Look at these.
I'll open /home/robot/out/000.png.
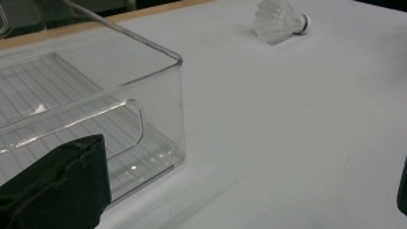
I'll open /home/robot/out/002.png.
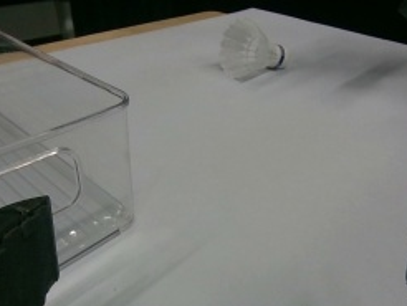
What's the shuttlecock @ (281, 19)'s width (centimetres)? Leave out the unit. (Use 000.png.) 6.3
